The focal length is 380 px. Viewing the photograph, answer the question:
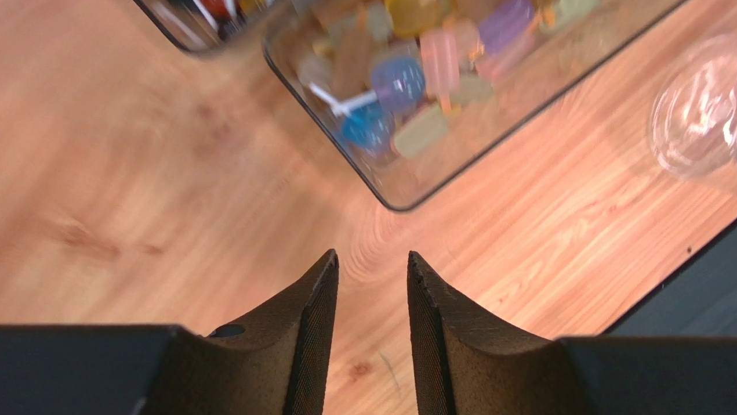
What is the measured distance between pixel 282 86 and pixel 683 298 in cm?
29.7

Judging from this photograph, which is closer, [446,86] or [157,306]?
[446,86]

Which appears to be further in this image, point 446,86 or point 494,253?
point 494,253

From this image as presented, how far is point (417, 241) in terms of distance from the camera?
21.6 centimetres

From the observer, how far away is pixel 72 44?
0.531ft

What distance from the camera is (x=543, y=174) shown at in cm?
21.2

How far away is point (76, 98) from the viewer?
0.169 meters

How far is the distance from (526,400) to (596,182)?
219 millimetres

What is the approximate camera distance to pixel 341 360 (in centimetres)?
23.7

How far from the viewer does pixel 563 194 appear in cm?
21.8

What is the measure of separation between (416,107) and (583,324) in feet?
0.642

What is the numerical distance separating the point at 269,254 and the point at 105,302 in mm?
92

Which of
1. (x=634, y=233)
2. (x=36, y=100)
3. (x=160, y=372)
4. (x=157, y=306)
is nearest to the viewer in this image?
(x=160, y=372)

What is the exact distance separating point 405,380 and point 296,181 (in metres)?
0.153

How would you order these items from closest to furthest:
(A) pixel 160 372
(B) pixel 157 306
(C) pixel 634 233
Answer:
(A) pixel 160 372 < (B) pixel 157 306 < (C) pixel 634 233

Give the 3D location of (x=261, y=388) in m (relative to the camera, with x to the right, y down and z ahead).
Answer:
(-0.015, 0.025, 0.051)

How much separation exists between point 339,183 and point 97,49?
12.1 cm

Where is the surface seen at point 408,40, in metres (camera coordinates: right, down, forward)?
(0.018, -0.075, 0.169)

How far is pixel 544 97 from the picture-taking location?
7.76 inches

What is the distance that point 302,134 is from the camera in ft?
0.615

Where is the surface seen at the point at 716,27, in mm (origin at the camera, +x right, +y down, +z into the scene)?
(185, -95, 197)

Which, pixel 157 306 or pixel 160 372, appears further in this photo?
pixel 157 306

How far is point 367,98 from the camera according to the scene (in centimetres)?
16.4
